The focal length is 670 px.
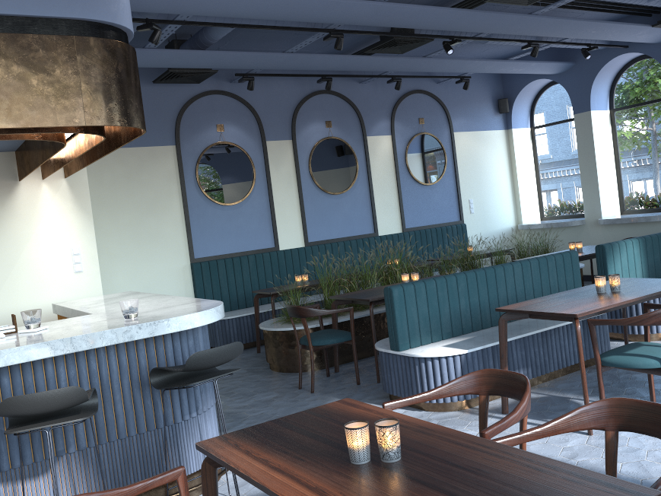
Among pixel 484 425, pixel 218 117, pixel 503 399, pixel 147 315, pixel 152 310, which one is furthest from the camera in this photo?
pixel 218 117

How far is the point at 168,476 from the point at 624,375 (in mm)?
4184

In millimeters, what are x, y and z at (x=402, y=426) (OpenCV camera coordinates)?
(262, 647, 2456)

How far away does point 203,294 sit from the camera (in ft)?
28.7

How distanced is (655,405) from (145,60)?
621cm

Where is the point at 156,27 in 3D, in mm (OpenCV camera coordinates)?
(-1555, -1966, 6001)

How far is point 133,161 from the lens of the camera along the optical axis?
27.5ft

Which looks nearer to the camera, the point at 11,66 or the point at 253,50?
the point at 11,66

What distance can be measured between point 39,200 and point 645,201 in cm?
862

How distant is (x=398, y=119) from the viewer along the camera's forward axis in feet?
34.7

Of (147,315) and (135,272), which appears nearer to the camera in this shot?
(147,315)

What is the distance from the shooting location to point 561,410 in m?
4.72

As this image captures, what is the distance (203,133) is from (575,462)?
21.3ft

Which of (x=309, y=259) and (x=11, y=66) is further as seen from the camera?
(x=309, y=259)

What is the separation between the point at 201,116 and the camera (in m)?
8.85

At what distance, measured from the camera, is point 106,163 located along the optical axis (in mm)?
8194

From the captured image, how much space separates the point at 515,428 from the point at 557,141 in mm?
8209

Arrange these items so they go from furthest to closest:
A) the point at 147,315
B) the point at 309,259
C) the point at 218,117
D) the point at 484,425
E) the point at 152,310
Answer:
1. the point at 309,259
2. the point at 218,117
3. the point at 152,310
4. the point at 147,315
5. the point at 484,425

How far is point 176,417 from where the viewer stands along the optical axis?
3893mm

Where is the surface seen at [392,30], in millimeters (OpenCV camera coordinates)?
(718, -2540, 7816)

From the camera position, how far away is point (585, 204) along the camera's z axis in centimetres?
1073

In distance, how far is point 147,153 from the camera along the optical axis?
8465mm

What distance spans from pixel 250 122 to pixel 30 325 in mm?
5893
